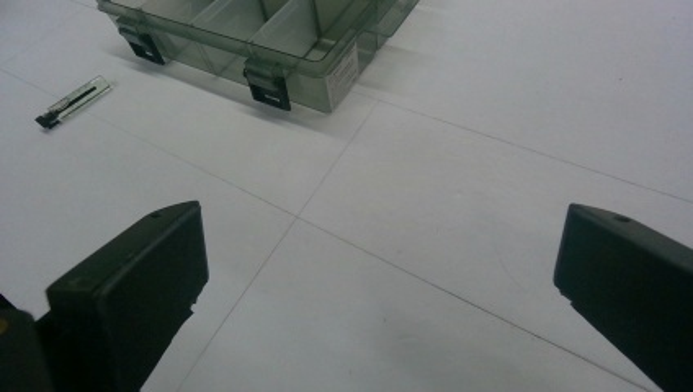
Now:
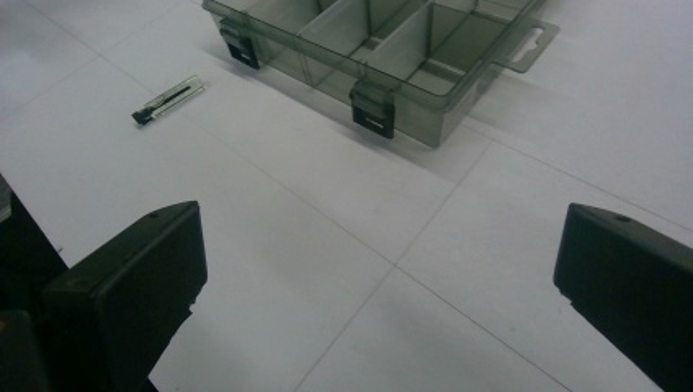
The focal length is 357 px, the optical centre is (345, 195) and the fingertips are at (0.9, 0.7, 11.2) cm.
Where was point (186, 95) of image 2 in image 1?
[93, 96]
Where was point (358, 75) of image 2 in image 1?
[248, 54]
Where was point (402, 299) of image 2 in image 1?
[305, 244]
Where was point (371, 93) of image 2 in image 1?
[261, 69]
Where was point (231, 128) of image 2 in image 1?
[140, 121]
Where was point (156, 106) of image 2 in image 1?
[60, 109]
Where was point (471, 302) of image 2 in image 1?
[365, 237]
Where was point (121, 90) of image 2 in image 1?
[23, 98]
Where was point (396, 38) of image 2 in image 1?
[281, 18]
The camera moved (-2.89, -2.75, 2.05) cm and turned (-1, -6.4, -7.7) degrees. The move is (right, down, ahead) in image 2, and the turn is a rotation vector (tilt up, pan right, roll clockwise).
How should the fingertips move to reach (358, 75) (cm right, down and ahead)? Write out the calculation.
Match in image 1: (248, 54)
Lens distortion: small
Corrected for the turn = (248, 54) rotated by (1, 6.4, 7.7) degrees = (309, 41)
Shift in x = 309 - 358 = -49 px
Pixels from centre = 309 - 345 = -36 px
Depth = (focal length * move right - pixels from centre * move ahead) / shift = (357 * (-2.89) - (-36) * 2.05) / (-49) = (-1031.73 - (-73.8)) / (-49) = -957.93 / (-49) = 19.5 cm
Right of the camera = (x - centre x) * depth / focal length = (358 - 345) * 19.5 / 357 = 0.7 cm
Down from the camera = (y - centre y) * depth / focal length = (75 - 195) * 19.5 / 357 = -6.6 cm
From the fingertips = (right, down, depth) - fingertips = (0.7, -6.6, 19.5) - (0.9, 0.7, 11.2) = (-0.2, -7.3, 8.3) cm
Between the fingers? no
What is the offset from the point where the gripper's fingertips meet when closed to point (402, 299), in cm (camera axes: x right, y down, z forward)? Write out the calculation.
Match in image 1: (305, 244)
Lens distortion: small
Corrected for the turn = (305, 244) rotated by (1, 6.4, 7.7) degrees = (339, 234)
Shift in y = 234 - 299 = -65 px
Pixels from centre = 234 - 195 = 39 px
Depth = (focal length * move down - pixels from centre * move ahead) / shift = (357 * (-2.75) - 39 * 2.05) / (-65) = (-981.75 - 79.95) / (-65) = -1061.7 / (-65) = 16.3 cm
Right of the camera = (x - centre x) * depth / focal length = (402 - 345) * 16.3 / 357 = 2.6 cm
Down from the camera = (y - centre y) * depth / focal length = (299 - 195) * 16.3 / 357 = 4.7 cm
From the fingertips = (right, down, depth) - fingertips = (2.6, 4.7, 16.3) - (0.9, 0.7, 11.2) = (1.7, 4.0, 5.1) cm
Between the fingers? no
